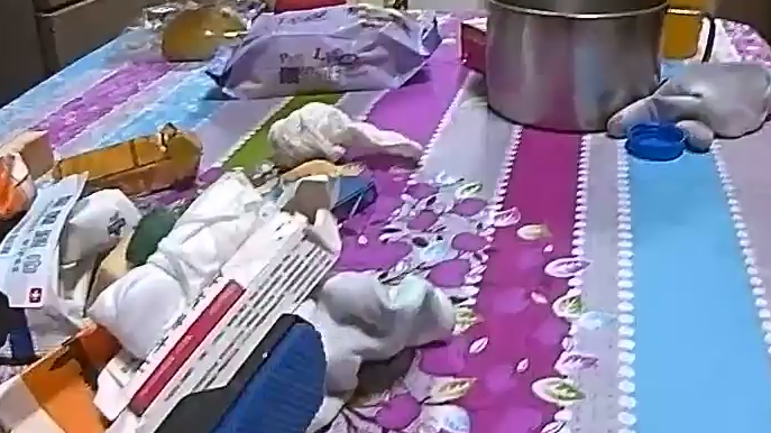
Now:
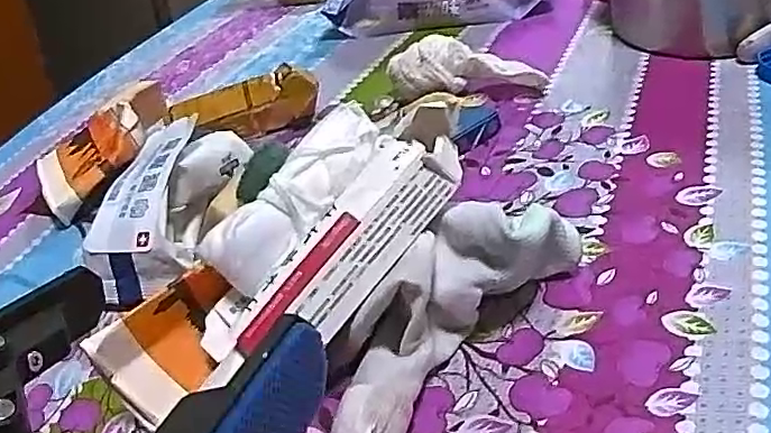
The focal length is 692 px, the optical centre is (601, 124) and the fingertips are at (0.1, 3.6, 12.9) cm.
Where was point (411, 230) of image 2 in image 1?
[293, 298]
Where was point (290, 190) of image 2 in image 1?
[178, 255]
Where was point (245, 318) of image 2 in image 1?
[137, 378]
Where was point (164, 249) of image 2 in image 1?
[56, 306]
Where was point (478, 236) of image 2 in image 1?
[357, 305]
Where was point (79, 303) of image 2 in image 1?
out of view
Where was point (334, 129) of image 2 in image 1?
[221, 197]
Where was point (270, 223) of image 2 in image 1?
[160, 286]
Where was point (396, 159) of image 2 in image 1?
[279, 230]
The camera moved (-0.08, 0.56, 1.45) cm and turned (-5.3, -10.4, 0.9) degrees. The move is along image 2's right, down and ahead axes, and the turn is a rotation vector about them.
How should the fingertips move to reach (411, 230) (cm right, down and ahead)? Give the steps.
Same point in image 1: (293, 298)
Lens distortion: too large to triangulate
Estimated depth ≈ 24.4 cm
Right of the camera ≈ -6.9 cm
Down from the camera ≈ 3.9 cm
Offset = (right, down, depth) - fingertips = (-6.9, 3.9, 24.4) - (0.1, 3.6, 12.9) = (-7.0, 0.3, 11.5) cm
Is that point where the fingertips would close? no
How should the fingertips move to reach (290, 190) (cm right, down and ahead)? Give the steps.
Same point in image 1: (178, 255)
Lens distortion: too large to triangulate
Estimated depth ≈ 24.3 cm
Right of the camera ≈ -11.8 cm
Down from the camera ≈ 2.5 cm
Offset = (right, down, depth) - fingertips = (-11.8, 2.5, 24.3) - (0.1, 3.6, 12.9) = (-11.9, -1.1, 11.4) cm
Is that point where the fingertips would close? no
